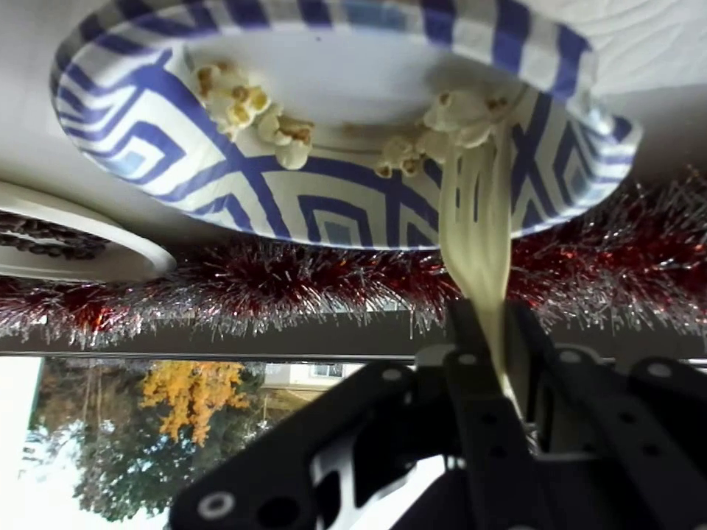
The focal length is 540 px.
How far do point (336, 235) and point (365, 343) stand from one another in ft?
1.073

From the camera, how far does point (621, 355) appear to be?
40.2 centimetres

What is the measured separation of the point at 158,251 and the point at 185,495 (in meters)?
0.272

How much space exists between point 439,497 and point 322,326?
1.563ft

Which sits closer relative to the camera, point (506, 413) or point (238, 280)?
point (506, 413)

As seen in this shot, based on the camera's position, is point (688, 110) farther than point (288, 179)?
No

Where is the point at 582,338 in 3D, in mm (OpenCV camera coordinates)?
(182, 59, 418)

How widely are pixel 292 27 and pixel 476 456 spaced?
0.254ft

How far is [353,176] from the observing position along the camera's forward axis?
209 millimetres

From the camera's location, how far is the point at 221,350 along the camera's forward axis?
637 millimetres

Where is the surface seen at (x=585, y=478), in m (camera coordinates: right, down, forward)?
(0.039, 0.036, 0.088)

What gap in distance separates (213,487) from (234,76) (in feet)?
0.387

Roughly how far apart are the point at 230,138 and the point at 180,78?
1.20 inches

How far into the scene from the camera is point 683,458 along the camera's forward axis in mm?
83

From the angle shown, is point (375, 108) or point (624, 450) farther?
point (375, 108)

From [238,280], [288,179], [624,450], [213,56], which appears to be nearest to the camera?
[624,450]

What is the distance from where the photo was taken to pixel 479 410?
9.7 centimetres

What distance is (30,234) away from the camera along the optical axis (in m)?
0.360

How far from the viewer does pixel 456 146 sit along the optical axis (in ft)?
0.581

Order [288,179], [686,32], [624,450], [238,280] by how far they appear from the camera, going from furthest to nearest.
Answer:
[238,280], [288,179], [686,32], [624,450]

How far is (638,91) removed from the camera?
160 millimetres

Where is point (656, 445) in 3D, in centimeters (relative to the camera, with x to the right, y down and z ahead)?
(5.0, 3.0, 8.6)

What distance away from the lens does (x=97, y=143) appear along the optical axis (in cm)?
14.3
